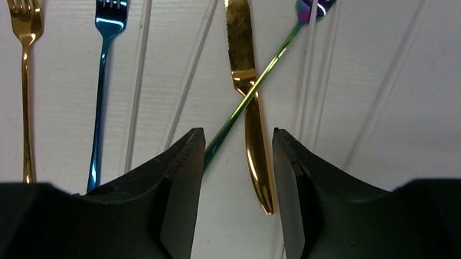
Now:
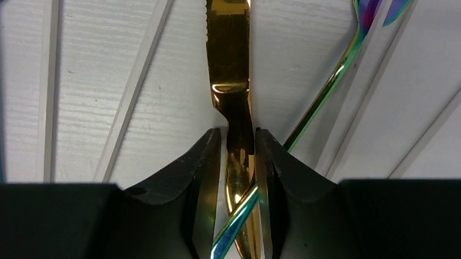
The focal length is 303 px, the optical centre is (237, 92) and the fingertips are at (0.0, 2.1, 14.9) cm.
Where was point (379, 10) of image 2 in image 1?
[311, 13]
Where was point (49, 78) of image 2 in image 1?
[136, 80]
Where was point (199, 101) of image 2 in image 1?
[225, 90]
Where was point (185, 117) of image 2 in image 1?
[217, 101]
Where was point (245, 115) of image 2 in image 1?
[254, 93]
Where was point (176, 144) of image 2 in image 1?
[212, 120]
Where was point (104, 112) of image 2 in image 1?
[166, 101]
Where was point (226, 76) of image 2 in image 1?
[241, 67]
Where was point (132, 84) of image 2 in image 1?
[184, 81]
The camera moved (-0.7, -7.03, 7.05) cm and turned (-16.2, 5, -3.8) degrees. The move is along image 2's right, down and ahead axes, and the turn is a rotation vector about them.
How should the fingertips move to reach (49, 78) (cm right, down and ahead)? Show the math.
In image 1: (136, 80)
Lens distortion: small
Without the rotation = (136, 80) rotated by (16.2, -5, 3.8) degrees = (103, -20)
Parallax in y = -20 - 78 = -98 px
Pixels from centre = -20 - 92 = -112 px
Depth = (focal length * move down - pixels from centre * move ahead) / parallax = (303 * (-7.03) - (-112) * 7.05) / (-98) = (-2130.09 - (-789.6)) / (-98) = -1340.49 / (-98) = 13.7 cm
Right of the camera = (x - centre x) * depth / focal length = (49 - 237) * 13.7 / 303 = -8.5 cm
Down from the camera = (y - centre y) * depth / focal length = (78 - 92) * 13.7 / 303 = -0.6 cm
Offset = (right, down, depth) - fingertips = (-8.5, -0.6, 13.7) - (0.0, 2.1, 14.9) = (-8.5, -2.7, -1.2) cm
Is that point where the fingertips would close? no
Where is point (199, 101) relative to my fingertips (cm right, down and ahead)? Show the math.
In image 1: (225, 90)
Lens distortion: small
Without the rotation = (225, 90) rotated by (16.2, -5, 3.8) degrees = (200, 0)
Parallax in y = 0 - 101 = -101 px
Pixels from centre = 0 - 92 = -92 px
Depth = (focal length * move down - pixels from centre * move ahead) / parallax = (303 * (-7.03) - (-92) * 7.05) / (-101) = (-2130.09 - (-648.6)) / (-101) = -1481.49 / (-101) = 14.7 cm
Right of the camera = (x - centre x) * depth / focal length = (199 - 237) * 14.7 / 303 = -1.8 cm
Down from the camera = (y - centre y) * depth / focal length = (101 - 92) * 14.7 / 303 = 0.4 cm
Offset = (right, down, depth) - fingertips = (-1.8, 0.4, 14.7) - (0.0, 2.1, 14.9) = (-1.8, -1.7, -0.2) cm
Is that point where the fingertips would close? maybe
